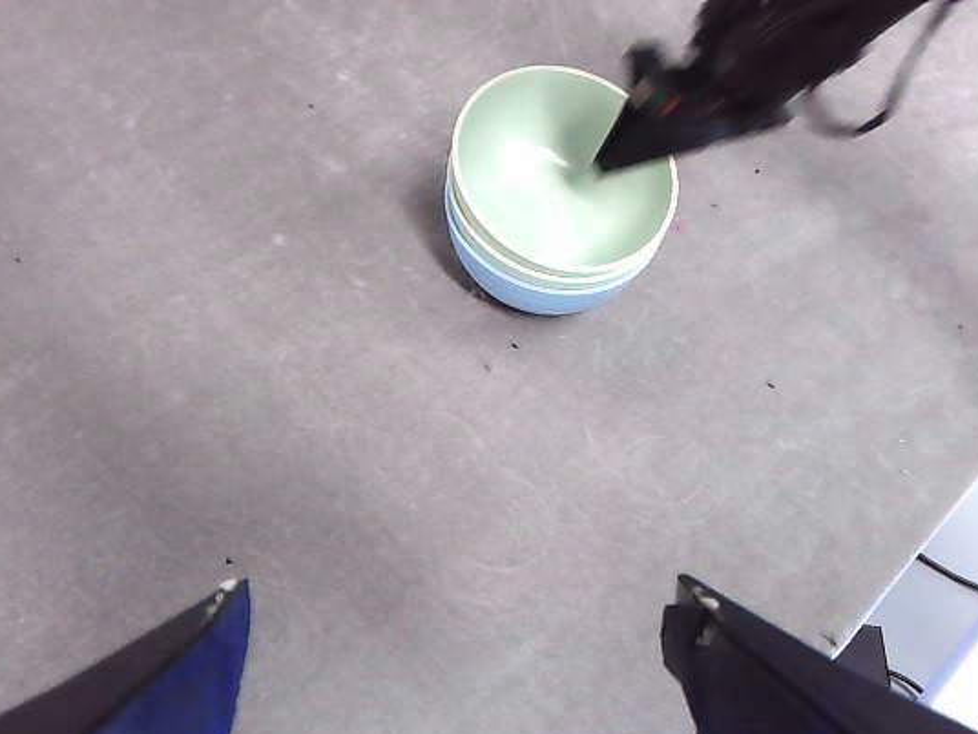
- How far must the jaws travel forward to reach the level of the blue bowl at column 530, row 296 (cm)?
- The blue bowl at column 530, row 296: 37.4 cm.
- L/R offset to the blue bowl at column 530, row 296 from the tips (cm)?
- It's 4.1 cm to the right.
